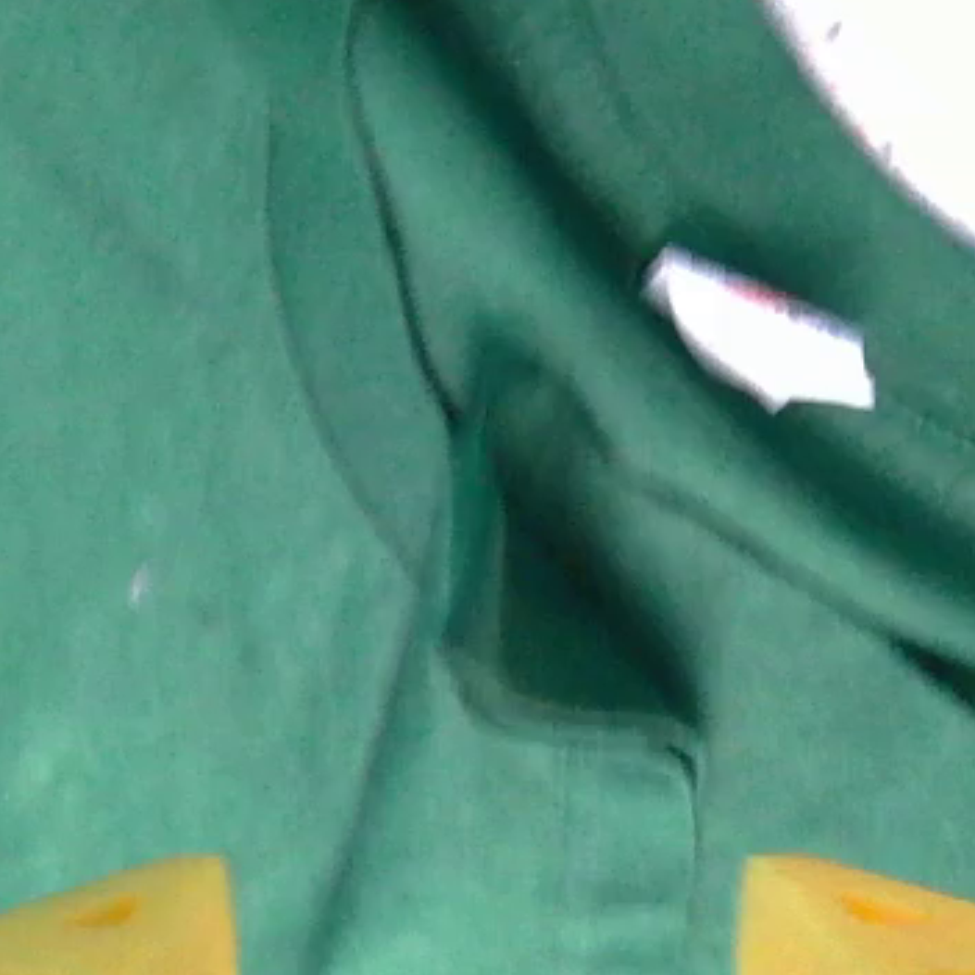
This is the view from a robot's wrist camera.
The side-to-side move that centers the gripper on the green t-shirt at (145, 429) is 6.1 centimetres left.
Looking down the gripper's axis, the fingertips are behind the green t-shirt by 11.7 centimetres.
